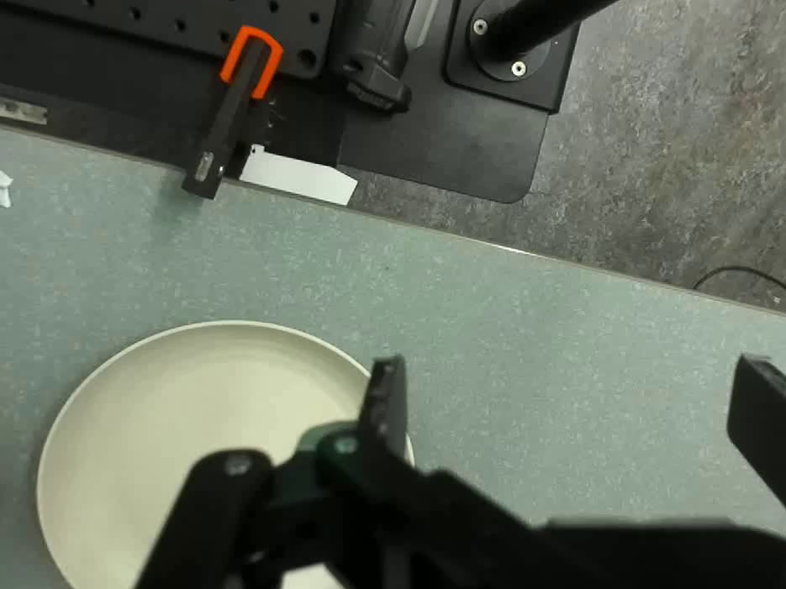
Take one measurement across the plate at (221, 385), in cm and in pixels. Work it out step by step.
Physical span: about 21.8 cm
Edges: (45, 539), (301, 332)
Apparent span = sqrt((301 - 45)^2 + (539 - 332)^2) = 329 px
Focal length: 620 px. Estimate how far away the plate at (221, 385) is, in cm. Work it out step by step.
Depth = focal length * physical span / apparent span = 620 * 21.8 / 329 = 41.1 cm
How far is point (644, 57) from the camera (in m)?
1.108
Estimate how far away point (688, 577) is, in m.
0.086
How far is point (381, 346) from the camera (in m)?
0.445
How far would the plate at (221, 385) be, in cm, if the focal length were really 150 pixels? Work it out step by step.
Depth = focal length * physical span / apparent span = 150 * 21.8 / 329 = 9.9 cm
